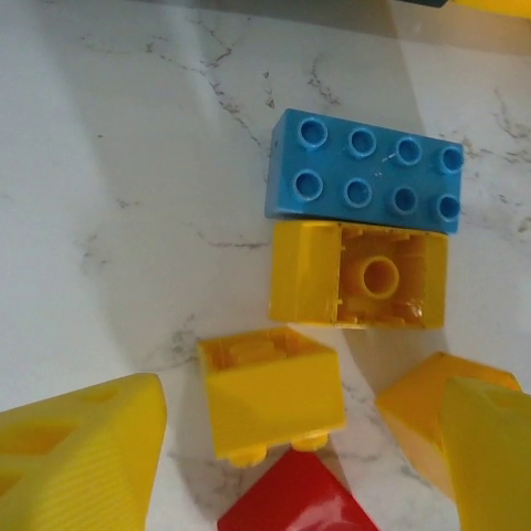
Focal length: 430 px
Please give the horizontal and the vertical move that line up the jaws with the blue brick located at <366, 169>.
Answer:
Right by 1.9 cm, then up by 3.2 cm.
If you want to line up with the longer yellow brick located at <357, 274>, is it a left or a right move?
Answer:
Right.
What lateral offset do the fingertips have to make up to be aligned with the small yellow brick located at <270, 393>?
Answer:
Left by 0.7 cm.
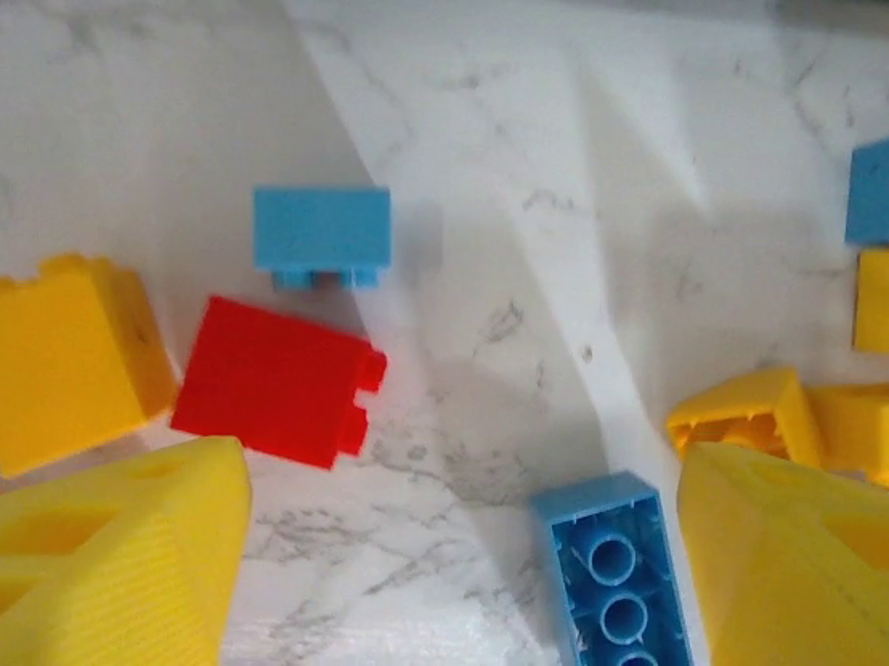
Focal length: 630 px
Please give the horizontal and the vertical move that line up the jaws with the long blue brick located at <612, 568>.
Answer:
Right by 3.9 cm, then down by 7.6 cm.
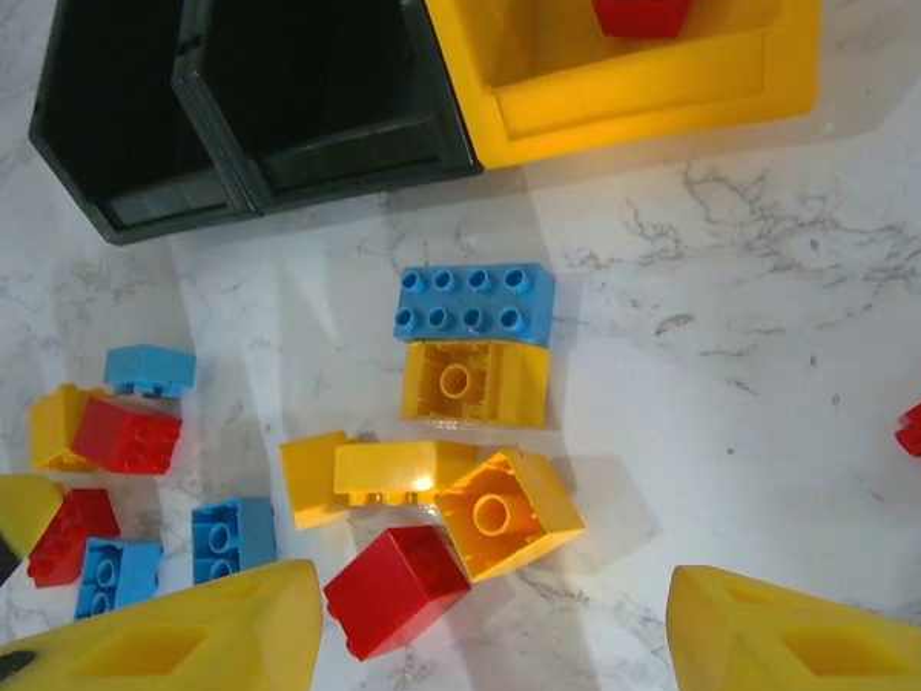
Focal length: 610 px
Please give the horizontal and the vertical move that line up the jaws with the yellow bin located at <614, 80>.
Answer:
Right by 4.1 cm, then up by 7.3 cm.
